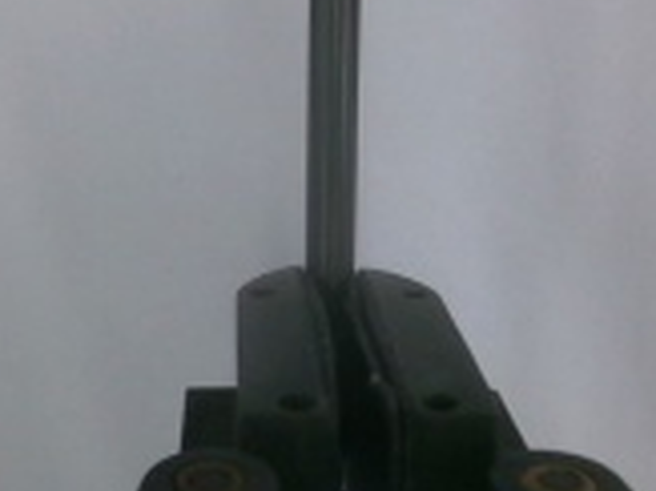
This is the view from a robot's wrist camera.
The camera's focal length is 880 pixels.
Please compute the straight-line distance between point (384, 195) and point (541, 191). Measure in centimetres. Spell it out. three centimetres
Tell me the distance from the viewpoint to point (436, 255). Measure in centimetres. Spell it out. seventeen centimetres
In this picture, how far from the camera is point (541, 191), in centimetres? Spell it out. seventeen centimetres
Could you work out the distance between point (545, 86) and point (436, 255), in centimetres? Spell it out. four centimetres
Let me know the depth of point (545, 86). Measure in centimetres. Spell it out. seventeen centimetres
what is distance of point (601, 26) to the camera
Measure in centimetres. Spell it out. seventeen centimetres
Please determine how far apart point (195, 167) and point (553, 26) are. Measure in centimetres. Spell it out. seven centimetres
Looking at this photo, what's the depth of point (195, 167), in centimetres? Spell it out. seventeen centimetres
